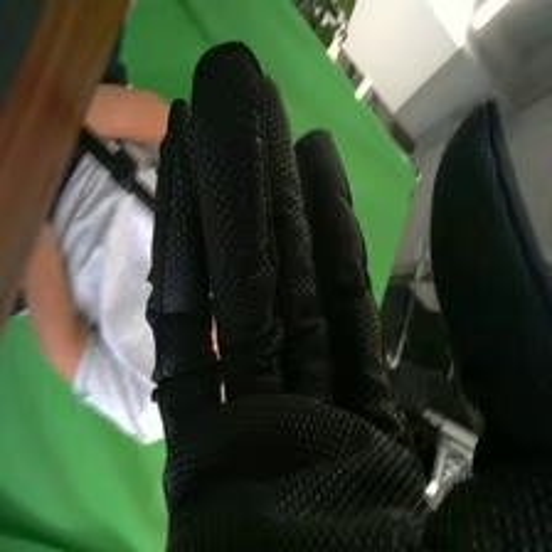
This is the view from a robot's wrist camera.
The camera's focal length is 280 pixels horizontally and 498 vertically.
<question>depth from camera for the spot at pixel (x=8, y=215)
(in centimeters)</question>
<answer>~32.0 centimeters</answer>
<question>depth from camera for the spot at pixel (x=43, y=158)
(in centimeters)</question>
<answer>~34.5 centimeters</answer>
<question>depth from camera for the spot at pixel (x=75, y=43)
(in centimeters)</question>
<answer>~33.8 centimeters</answer>
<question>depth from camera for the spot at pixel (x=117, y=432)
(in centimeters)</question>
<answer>~114.8 centimeters</answer>
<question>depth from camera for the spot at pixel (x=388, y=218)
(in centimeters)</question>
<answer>~131.0 centimeters</answer>
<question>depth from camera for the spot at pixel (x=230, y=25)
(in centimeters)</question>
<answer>~125.5 centimeters</answer>
